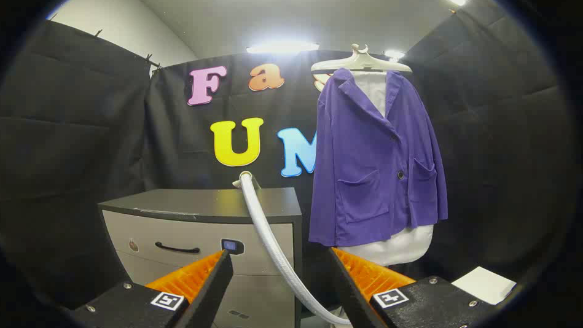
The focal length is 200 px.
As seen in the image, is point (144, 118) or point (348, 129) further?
point (144, 118)

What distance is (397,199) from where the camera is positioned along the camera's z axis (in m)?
0.47

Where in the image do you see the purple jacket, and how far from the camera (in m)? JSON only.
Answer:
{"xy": [376, 165], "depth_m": 0.502}

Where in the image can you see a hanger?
[360,61]

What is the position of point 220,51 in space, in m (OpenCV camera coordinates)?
(-1.112, -2.128, 2.659)

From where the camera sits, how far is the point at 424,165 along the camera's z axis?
0.48 meters

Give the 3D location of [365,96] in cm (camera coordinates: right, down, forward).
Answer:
(21.7, -22.6, 53.0)

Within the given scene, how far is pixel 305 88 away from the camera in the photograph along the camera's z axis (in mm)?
1123

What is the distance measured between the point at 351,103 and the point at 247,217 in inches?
17.05

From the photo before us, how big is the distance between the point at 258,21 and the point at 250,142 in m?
2.33

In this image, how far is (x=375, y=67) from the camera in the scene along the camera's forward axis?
560mm

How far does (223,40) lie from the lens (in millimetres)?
2375

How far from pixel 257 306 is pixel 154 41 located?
8.024 feet

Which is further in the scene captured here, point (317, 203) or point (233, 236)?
point (317, 203)

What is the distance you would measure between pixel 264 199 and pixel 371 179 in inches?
11.04

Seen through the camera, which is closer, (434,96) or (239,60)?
(434,96)

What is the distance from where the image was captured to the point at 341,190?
1.611 ft

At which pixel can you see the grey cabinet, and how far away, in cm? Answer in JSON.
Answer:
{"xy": [198, 226], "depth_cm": 30.4}

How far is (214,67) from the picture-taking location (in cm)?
110.1

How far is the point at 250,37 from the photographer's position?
8.026 feet

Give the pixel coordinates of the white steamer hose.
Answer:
(271, 239)
